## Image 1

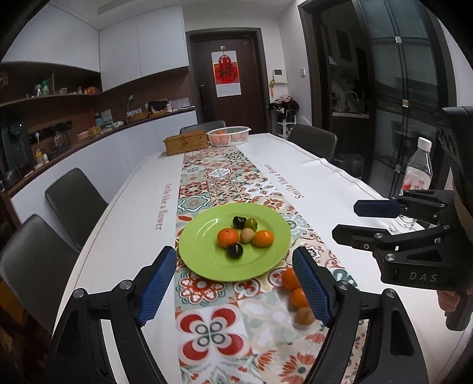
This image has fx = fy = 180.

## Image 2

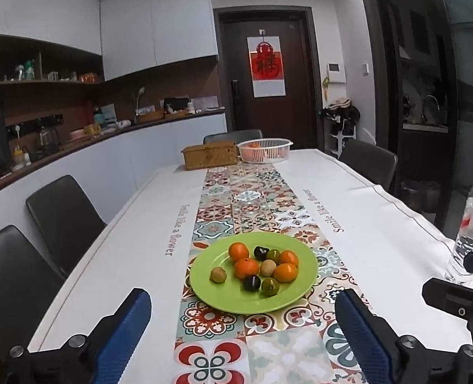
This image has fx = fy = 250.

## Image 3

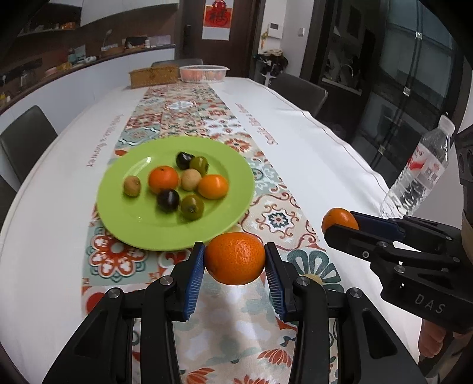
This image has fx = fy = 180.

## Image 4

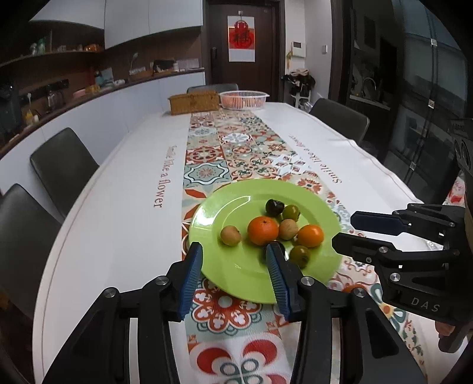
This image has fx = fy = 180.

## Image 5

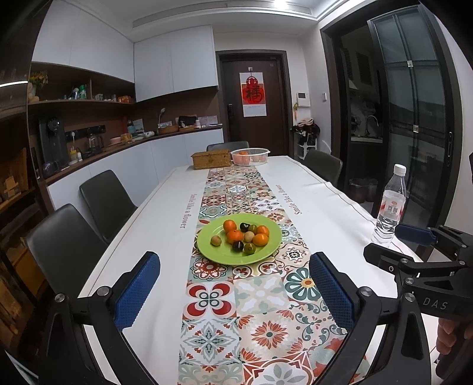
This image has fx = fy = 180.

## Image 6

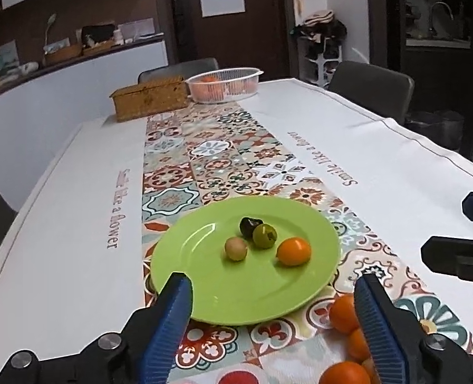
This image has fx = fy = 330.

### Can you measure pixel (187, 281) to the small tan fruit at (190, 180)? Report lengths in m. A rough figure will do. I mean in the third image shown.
0.16 metres

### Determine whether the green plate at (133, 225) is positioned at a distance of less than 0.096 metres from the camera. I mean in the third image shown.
No

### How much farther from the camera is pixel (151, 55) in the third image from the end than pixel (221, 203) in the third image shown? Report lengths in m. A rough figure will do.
1.14 metres

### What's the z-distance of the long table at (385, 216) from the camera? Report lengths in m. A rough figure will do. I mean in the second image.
0.54 metres

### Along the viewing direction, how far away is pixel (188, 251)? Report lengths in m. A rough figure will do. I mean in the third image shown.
0.18 metres

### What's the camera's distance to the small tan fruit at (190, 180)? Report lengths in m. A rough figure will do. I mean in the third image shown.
0.23 metres

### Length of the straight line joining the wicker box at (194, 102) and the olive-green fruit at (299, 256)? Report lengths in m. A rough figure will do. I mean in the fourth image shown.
0.88 metres

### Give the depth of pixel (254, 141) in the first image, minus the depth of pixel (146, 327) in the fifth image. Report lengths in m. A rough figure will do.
0.79 metres

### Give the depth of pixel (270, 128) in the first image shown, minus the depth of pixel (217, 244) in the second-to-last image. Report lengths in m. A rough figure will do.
1.86 metres

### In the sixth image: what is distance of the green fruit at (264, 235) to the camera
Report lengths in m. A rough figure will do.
0.38 metres

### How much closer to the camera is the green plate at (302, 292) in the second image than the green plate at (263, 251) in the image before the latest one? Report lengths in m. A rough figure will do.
0.08 metres

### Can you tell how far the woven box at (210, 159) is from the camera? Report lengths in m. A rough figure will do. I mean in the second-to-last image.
1.18 metres

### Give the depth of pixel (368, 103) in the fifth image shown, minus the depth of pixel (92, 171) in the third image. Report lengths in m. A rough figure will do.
1.78 metres

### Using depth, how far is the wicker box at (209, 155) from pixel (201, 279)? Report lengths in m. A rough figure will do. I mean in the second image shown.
0.82 metres

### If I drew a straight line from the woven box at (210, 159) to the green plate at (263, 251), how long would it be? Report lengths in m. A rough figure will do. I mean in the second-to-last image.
0.90 metres

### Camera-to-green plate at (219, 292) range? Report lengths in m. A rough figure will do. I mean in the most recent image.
0.34 metres

